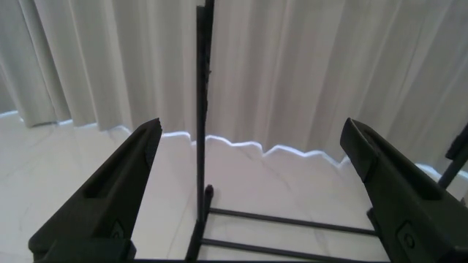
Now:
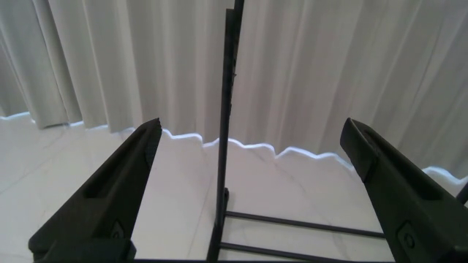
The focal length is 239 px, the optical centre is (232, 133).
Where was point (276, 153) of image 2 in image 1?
[264, 151]
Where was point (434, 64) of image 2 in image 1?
[416, 63]
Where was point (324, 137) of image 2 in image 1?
[311, 135]
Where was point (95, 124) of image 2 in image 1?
[84, 122]
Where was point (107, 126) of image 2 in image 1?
[96, 124]
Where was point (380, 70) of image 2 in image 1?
[364, 68]
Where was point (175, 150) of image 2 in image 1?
[163, 148]
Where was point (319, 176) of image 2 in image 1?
[306, 174]
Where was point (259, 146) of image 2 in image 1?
[247, 144]
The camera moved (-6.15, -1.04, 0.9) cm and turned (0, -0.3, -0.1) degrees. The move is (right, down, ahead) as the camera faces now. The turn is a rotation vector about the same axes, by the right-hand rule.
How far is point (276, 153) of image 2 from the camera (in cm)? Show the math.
In image 1: (264, 151)
Lens distortion: small
Without the rotation = (264, 151) rotated by (0, 0.3, 0.1) degrees = (265, 151)
Shift in x = 265 − 276 = -11 px
Pixels from centre = 265 − 232 = 33 px
Depth = (focal length × move right − pixels from centre × move ahead) / shift = (239 × (-6.15) − 33 × 0.9) / (-11) = (-1469.85 − 29.7) / (-11) = -1499.55 / (-11) = 136.3 cm
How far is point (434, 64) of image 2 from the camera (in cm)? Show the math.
In image 1: (416, 63)
Lens distortion: small
Without the rotation = (416, 63) rotated by (0, 0.3, 0.1) degrees = (418, 63)
Shift in x = 418 − 434 = -16 px
Pixels from centre = 418 − 232 = 186 px
Depth = (focal length × move right − pixels from centre × move ahead) / shift = (239 × (-6.15) − 186 × 0.9) / (-16) = (-1469.85 − 167.4) / (-16) = -1637.25 / (-16) = 102.3 cm
